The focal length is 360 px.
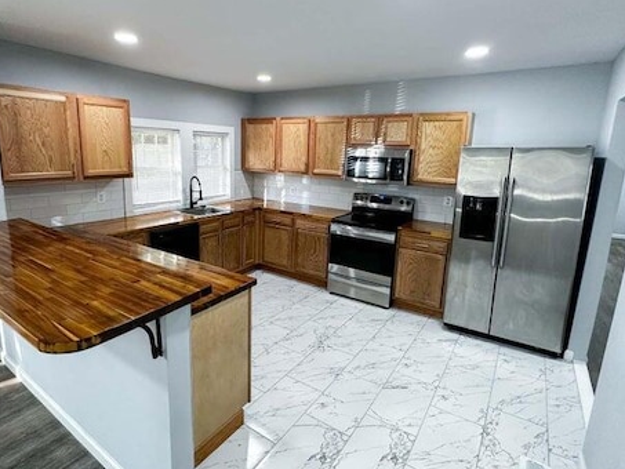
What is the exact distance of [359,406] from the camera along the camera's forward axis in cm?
254

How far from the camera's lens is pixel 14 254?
1628 millimetres

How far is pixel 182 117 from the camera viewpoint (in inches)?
163

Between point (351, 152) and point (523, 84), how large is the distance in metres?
1.77

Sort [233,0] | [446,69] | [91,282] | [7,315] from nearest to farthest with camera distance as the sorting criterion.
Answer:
[7,315]
[91,282]
[233,0]
[446,69]

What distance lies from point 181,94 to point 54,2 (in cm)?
228

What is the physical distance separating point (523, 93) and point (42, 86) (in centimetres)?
442

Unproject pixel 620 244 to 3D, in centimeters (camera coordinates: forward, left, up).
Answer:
(718, -553, -15)

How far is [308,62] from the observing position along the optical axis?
10.8 feet

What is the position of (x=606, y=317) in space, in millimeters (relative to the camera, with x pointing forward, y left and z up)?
(4268, -3112, -872)

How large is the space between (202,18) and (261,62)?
3.90ft

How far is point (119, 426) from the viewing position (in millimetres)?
1740

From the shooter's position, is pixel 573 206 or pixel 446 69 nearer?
pixel 573 206

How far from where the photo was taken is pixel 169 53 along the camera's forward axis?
2901 millimetres

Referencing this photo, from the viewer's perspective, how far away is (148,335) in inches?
54.5

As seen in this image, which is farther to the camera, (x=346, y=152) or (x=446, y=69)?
(x=346, y=152)

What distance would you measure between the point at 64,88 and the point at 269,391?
3.13 metres

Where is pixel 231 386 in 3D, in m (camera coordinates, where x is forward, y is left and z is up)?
(2.14, 0.50, -0.90)

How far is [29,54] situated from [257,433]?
11.2ft

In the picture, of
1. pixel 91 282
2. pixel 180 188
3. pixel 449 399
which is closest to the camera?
pixel 91 282

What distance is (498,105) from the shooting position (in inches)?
147

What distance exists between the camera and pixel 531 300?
10.8 feet
